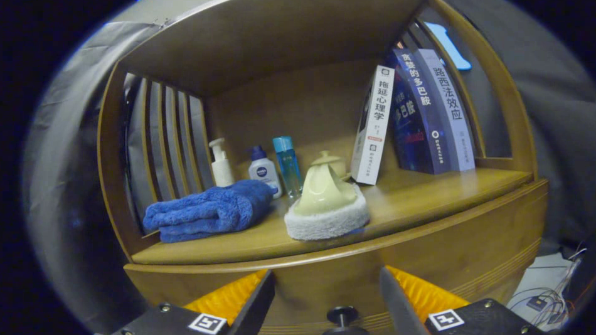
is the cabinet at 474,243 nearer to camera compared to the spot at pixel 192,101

Yes

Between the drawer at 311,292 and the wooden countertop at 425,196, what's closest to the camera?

The drawer

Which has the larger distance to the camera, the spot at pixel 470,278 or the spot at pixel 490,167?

The spot at pixel 490,167

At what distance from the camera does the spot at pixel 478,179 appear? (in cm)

About 18.3 centimetres

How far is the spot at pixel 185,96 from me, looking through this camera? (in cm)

About 45.5 centimetres

